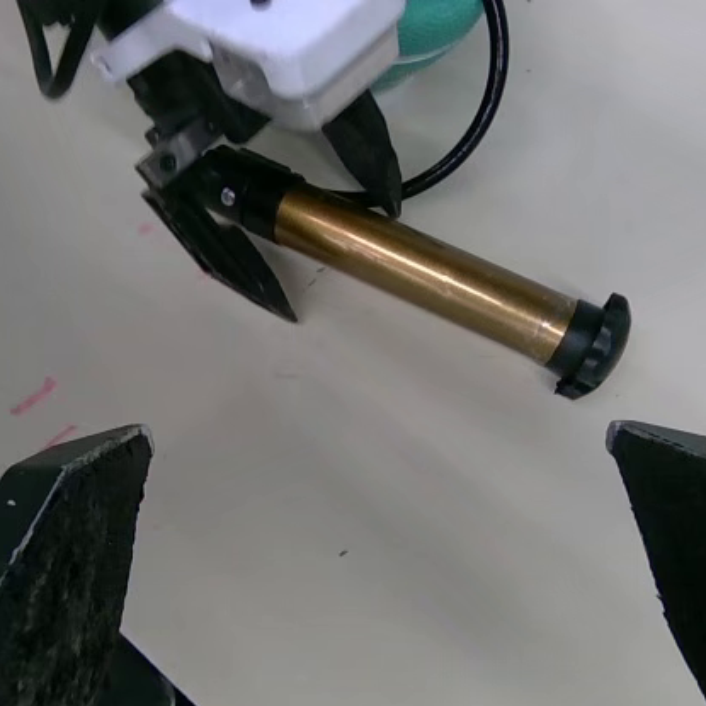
[request] I'm wondering whether the black fitting at pixel 586,356 is less wide than 1.9 in.
Options: No | Yes
[reply] Yes
[request] Next: overall length of the black fitting at pixel 586,356.
Options: 1.8 in | 3.8 in | 8.1 in | 17.4 in
[reply] 1.8 in
